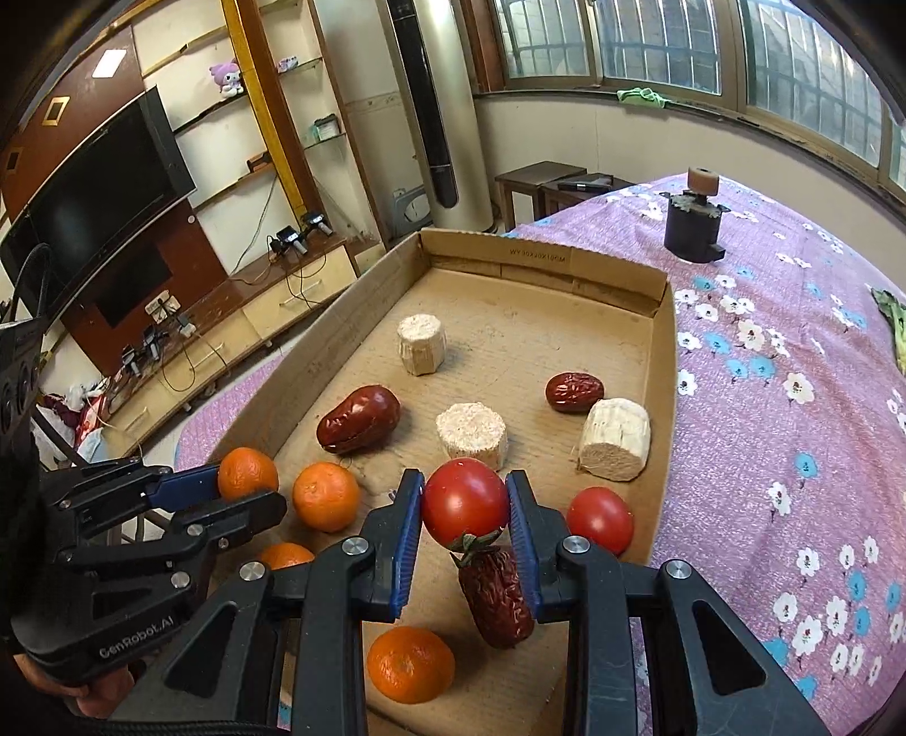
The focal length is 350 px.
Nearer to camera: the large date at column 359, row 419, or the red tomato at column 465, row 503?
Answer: That's the red tomato.
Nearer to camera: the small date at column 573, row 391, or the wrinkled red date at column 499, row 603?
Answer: That's the wrinkled red date.
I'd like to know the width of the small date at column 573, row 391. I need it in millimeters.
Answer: Somewhere near 23 mm.
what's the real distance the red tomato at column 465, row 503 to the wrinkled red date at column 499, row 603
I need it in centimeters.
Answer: About 4.7 cm apart.
